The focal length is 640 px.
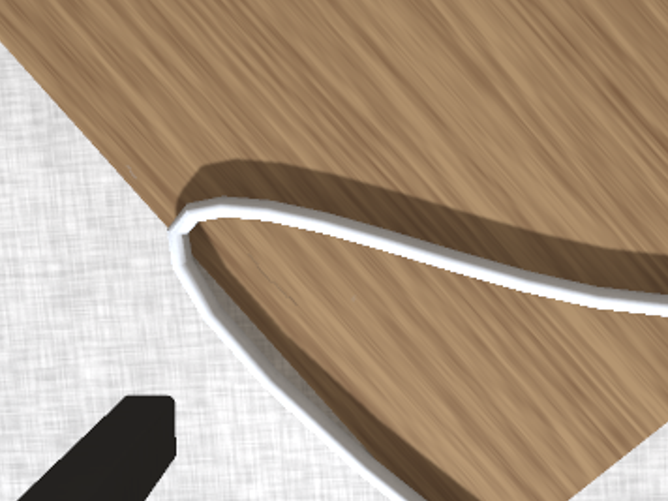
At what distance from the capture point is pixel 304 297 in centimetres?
21.6

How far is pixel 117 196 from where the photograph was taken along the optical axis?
221 millimetres

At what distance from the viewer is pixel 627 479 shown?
208 millimetres

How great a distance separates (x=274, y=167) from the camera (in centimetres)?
21.0

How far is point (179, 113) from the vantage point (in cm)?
21.3

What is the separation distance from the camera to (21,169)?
0.225 m

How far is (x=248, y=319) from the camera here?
0.724ft

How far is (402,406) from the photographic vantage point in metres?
0.216

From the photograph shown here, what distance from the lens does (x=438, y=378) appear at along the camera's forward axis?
0.213m
